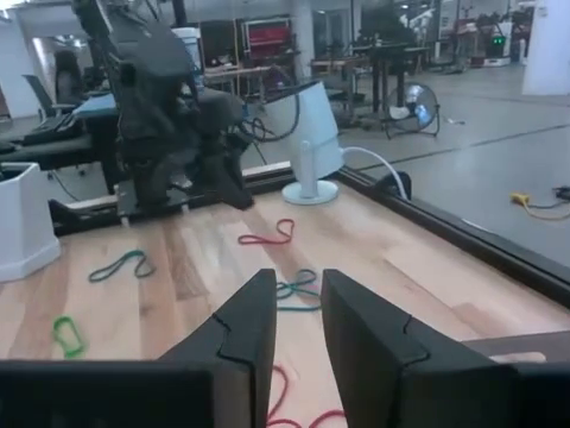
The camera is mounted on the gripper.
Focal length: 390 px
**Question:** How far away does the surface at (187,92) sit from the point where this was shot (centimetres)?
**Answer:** 45.3 cm

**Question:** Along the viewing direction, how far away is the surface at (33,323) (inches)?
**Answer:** 16.6 in

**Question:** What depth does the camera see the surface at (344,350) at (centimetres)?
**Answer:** 8.5 cm

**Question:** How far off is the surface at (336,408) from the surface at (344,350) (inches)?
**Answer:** 9.8 in

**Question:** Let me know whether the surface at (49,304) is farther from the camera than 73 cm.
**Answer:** No

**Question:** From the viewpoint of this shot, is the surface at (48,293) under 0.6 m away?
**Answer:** Yes

